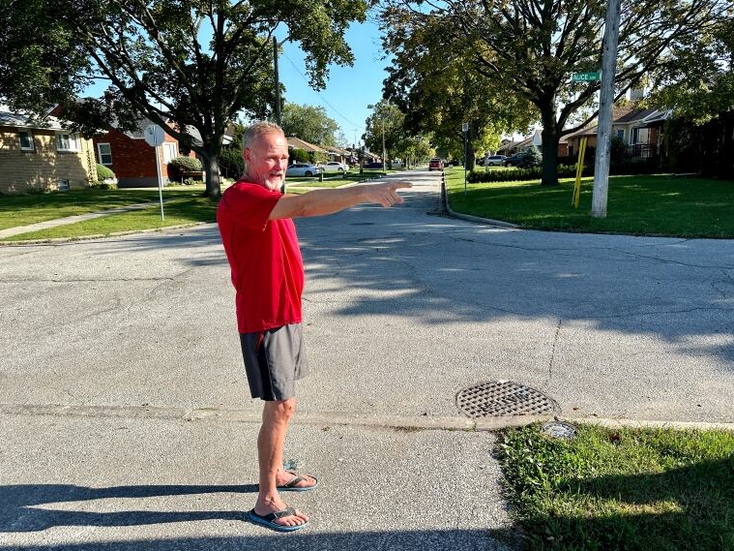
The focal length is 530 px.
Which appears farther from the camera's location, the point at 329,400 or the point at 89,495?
the point at 329,400

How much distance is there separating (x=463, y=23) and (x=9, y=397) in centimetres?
2193

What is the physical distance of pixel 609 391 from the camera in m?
4.08

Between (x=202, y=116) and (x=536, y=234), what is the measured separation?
18371 millimetres

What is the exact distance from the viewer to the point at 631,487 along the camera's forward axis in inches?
110

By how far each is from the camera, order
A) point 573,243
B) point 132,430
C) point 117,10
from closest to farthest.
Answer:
point 132,430
point 573,243
point 117,10

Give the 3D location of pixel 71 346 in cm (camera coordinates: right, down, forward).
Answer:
(-303, 72, 545)

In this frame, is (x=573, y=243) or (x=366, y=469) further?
(x=573, y=243)

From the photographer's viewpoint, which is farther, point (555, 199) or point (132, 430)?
point (555, 199)

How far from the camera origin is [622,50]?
73.9ft

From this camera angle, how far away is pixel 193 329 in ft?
19.1

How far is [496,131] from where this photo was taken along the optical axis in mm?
50445

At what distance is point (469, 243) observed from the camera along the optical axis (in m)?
10.8

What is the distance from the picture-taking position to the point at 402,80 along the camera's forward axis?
38330 millimetres

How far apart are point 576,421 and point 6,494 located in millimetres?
3504

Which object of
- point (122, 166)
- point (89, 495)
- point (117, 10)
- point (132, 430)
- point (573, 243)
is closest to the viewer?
point (89, 495)

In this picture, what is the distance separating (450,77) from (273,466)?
22.3 metres

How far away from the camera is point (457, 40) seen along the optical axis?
2148 centimetres

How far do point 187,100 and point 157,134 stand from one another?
28.7ft

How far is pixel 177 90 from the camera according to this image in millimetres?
24211

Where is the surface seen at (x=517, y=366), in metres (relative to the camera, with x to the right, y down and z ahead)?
(1.31, 0.79, 4.61)

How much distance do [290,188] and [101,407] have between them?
29.6 meters

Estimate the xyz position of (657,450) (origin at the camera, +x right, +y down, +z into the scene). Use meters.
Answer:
(1.72, 1.04, 3.14)
